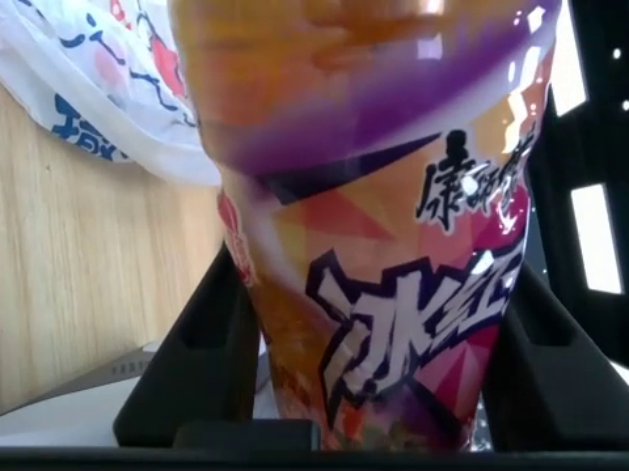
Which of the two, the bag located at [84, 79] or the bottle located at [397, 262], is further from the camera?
the bag

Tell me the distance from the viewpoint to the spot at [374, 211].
6.3 cm

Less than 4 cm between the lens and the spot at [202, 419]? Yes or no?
no

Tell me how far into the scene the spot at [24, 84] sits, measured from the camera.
13.9 cm

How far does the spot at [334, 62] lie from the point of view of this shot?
5.4 cm

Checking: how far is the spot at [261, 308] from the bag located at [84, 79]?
10.1 cm

